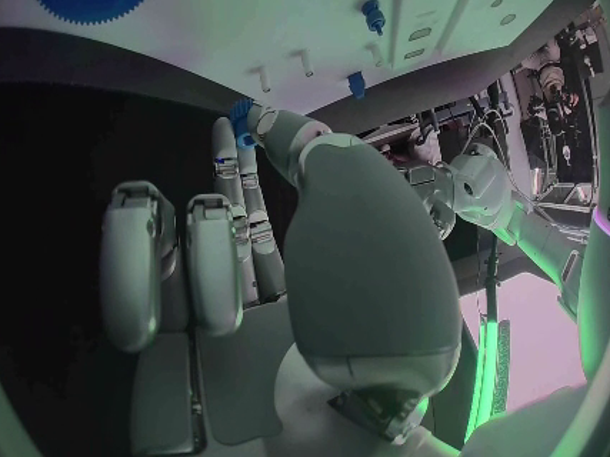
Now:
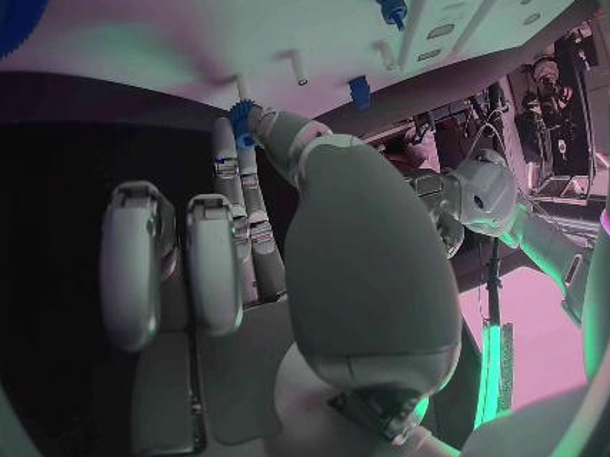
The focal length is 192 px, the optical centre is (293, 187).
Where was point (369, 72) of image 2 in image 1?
[364, 67]
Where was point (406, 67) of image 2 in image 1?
[396, 64]
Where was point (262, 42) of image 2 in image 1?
[280, 42]
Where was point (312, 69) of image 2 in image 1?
[317, 62]
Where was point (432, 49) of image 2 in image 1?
[415, 48]
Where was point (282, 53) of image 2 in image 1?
[293, 52]
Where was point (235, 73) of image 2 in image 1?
[257, 67]
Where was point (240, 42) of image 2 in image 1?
[265, 41]
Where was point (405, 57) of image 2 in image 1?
[393, 56]
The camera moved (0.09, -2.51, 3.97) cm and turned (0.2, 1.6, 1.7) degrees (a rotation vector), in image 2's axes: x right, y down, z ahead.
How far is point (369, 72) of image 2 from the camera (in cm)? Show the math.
Match in image 1: (364, 67)
Lens distortion: too large to triangulate
Estimated depth ≈ 17.5 cm
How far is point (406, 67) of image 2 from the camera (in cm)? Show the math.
Match in image 1: (396, 64)
Lens distortion: too large to triangulate
Estimated depth ≈ 16.0 cm
